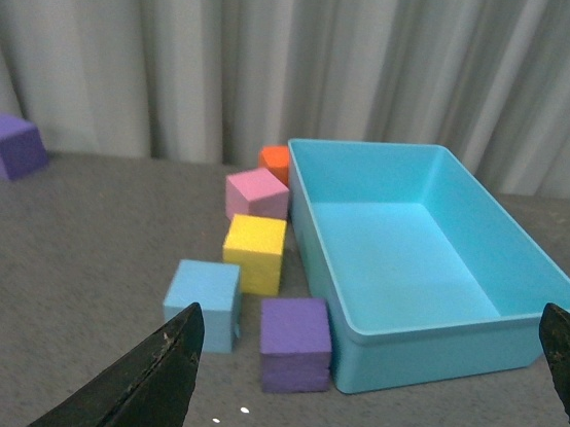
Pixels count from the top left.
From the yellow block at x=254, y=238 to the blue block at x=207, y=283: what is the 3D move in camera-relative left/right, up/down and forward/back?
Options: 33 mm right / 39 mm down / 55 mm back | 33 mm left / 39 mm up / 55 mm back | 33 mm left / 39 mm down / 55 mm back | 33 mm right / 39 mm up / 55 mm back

33 mm left / 39 mm down / 55 mm back

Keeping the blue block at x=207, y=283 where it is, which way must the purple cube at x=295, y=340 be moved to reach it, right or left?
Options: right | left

left

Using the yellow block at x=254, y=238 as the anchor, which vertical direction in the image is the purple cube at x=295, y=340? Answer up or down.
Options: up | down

down

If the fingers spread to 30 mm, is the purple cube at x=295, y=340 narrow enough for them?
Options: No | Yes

No

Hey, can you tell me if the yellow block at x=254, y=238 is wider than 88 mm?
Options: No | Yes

No

